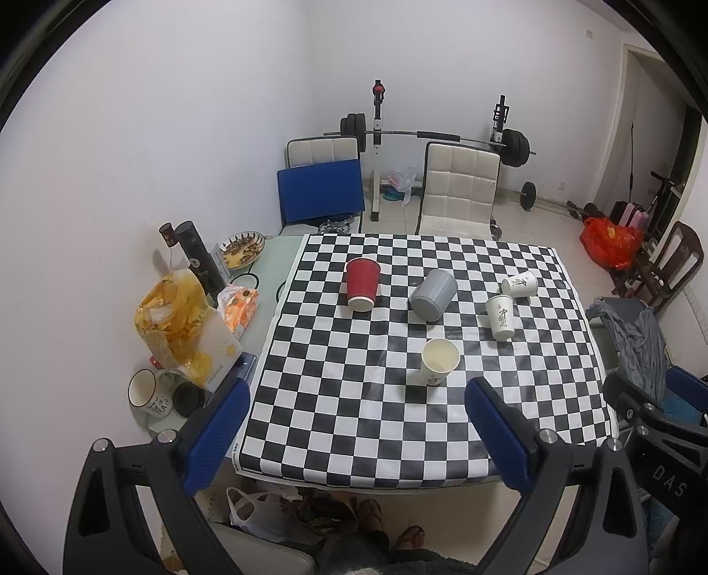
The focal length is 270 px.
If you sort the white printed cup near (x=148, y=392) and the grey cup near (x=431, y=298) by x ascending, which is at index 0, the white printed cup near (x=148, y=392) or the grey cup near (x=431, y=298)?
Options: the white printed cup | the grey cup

the white printed cup

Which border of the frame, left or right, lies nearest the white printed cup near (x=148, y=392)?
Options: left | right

left

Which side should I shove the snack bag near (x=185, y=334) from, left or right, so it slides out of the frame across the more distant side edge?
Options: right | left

left

